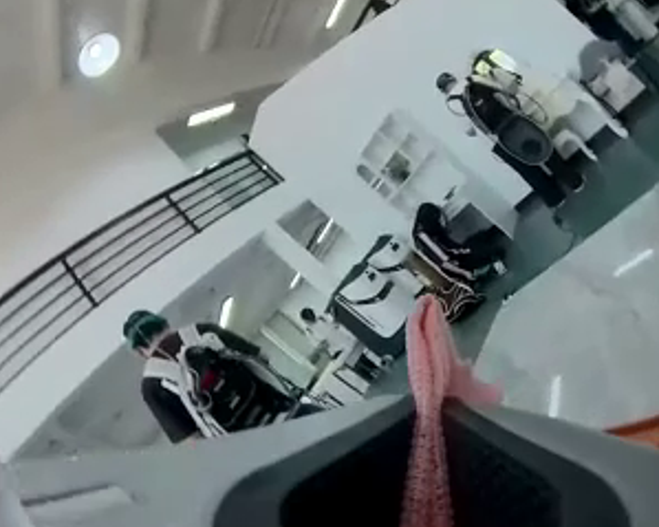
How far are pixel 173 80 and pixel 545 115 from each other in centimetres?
565.1

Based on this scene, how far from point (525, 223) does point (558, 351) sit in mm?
2998

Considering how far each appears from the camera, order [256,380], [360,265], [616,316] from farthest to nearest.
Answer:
1. [360,265]
2. [256,380]
3. [616,316]

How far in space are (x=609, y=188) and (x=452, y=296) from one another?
1.601 m

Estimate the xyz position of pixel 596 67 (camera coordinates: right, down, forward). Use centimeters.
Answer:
(204.0, -159.5, 180.5)

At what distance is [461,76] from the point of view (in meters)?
2.728

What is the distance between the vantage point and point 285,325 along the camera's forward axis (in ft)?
17.077

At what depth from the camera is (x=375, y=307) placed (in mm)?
3688

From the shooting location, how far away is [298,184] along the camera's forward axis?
181.83 inches

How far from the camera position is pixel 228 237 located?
4.309 m

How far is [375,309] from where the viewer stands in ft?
12.093

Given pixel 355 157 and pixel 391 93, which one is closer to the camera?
pixel 391 93

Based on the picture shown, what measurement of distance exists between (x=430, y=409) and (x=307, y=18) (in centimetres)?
693.1

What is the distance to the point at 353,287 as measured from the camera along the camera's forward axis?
3.765 m

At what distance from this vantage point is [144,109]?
190.74 inches

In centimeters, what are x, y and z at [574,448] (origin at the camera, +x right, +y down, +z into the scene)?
(5.4, 4.6, 6.0)

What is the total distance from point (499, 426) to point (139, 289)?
4291 millimetres

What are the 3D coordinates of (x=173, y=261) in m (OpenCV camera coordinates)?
(-1.850, -0.007, 4.012)

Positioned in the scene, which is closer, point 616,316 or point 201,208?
point 616,316

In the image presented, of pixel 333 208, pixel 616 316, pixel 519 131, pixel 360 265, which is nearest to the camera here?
pixel 616 316

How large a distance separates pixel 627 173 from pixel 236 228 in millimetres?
4208

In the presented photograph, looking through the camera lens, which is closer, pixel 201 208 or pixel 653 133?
pixel 653 133

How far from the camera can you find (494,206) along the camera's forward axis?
3.059 metres
